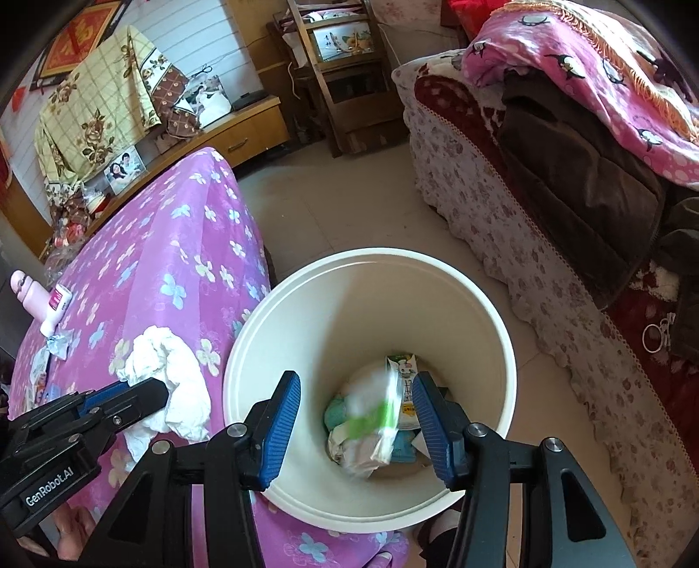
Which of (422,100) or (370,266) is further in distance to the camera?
(422,100)

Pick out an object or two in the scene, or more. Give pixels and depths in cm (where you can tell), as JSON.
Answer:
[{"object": "pink bottle", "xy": [31, 302]}, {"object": "bin", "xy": [481, 315], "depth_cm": 21.7}, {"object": "green-and-white packet", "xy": [380, 420]}, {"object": "pink flowered cloth", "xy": [175, 271], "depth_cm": 24.3}, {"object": "wooden chair", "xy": [341, 70]}]

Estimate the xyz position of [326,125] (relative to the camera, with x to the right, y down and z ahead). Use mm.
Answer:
(-124, -897, 1078)

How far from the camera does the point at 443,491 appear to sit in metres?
0.156

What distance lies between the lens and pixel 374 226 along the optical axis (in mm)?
847

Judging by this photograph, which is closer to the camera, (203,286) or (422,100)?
(203,286)

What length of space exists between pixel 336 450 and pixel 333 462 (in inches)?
0.85

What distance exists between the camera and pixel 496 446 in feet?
0.217

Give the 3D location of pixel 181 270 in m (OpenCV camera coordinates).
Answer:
(-0.190, -0.044, 0.254)

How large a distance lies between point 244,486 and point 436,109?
562 mm

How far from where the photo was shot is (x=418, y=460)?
34.9cm

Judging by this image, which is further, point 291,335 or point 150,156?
point 150,156

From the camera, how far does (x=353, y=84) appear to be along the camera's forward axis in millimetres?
989

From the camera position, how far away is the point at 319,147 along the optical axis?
1.344 m

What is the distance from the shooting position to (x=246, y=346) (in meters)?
0.263

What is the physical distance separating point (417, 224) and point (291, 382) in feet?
2.599

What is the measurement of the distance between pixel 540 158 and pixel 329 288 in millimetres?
315

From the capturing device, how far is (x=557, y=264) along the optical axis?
0.321 meters
